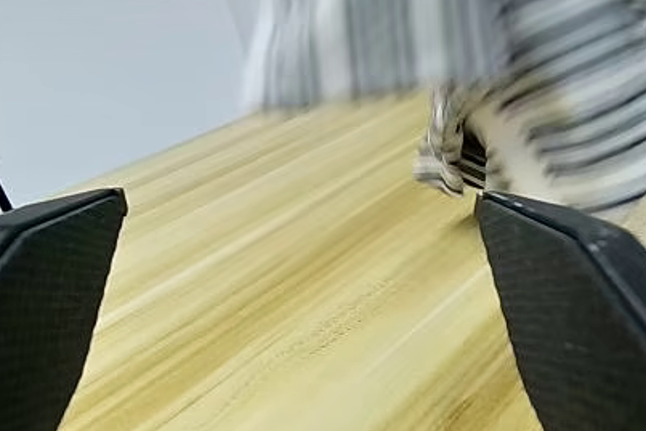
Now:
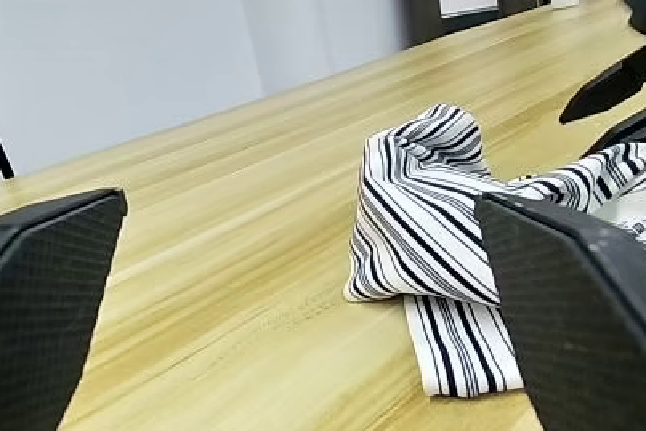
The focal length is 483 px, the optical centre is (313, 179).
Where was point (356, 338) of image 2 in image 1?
[377, 366]
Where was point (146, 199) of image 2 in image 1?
[146, 225]
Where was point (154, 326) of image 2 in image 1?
[160, 364]
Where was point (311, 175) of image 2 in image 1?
[314, 188]
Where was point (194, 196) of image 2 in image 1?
[195, 218]
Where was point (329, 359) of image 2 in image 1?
[350, 392]
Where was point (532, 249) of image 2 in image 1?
on the gripper
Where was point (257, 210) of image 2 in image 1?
[261, 229]
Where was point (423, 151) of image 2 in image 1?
moved
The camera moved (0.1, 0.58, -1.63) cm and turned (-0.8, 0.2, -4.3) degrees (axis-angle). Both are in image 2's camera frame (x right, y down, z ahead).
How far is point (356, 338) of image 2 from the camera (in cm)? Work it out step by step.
Match in image 1: (377, 366)
Lens distortion: small
With the camera's turn undone = (377, 366) rotated by (0.8, -0.2, 4.3) degrees = (361, 362)
Shift in y = 362 − 338 = 24 px
Pixels from centre = 362 − 179 = 183 px
Depth = (focal length × move down − pixels from centre × move ahead) / shift = (483 × 0.58 − 183 × (-1.63)) / 24 = (280.14 − (-298.29)) / 24 = 578.43 / 24 = 24.1 cm
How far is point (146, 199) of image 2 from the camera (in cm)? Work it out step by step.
Match in image 1: (146, 225)
Lens distortion: small
With the camera's turn undone = (146, 225) rotated by (0.8, -0.2, 4.3) degrees = (142, 206)
Shift in y = 206 − 199 = 7 px, too small to triangulate
Depth ≈ 53.0 cm
